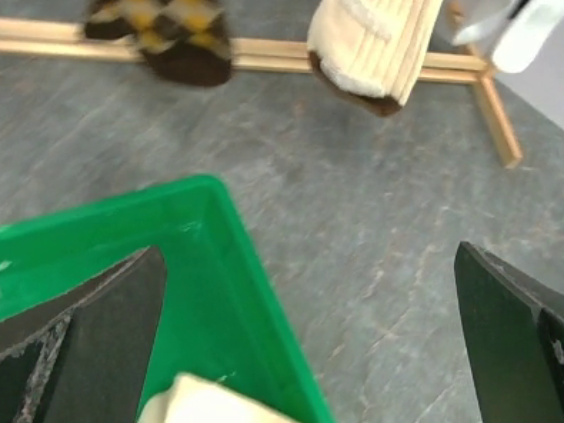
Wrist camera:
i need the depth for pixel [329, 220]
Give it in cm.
57.0 centimeters
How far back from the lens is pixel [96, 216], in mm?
455 millimeters
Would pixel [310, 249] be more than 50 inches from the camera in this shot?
Nope
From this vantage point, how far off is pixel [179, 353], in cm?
46.8 centimeters
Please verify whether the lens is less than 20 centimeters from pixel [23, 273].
Nope
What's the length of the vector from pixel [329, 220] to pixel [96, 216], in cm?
22.7 centimeters
